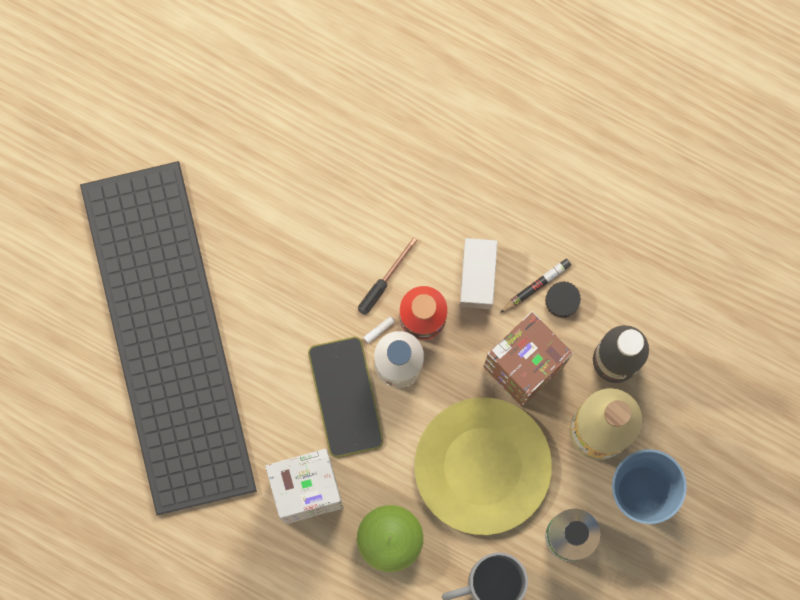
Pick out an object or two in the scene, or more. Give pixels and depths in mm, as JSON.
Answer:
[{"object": "bottle", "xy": [423, 312], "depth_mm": 3518}, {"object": "marker", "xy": [537, 284], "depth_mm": 3633}]

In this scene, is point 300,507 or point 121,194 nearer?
point 300,507

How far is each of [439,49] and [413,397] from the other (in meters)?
0.451

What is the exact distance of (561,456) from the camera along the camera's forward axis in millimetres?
3620

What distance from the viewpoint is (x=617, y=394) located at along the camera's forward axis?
11.235 feet

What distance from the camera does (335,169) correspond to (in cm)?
366.1

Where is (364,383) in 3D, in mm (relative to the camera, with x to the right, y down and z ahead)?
(-45, 106, 3622)

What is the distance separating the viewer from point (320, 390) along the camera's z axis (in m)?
3.621

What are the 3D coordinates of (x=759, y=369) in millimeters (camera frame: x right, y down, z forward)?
(457, 88, 3633)

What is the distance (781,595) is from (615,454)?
0.286 metres

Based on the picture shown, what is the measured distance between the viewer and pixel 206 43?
367.9cm

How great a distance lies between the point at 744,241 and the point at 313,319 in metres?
0.560

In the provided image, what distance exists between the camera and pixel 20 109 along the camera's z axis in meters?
3.669

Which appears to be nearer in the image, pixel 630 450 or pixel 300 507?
pixel 300 507

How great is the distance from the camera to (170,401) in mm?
3610

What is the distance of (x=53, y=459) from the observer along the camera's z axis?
11.872 feet

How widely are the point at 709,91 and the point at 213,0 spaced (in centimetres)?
65.0
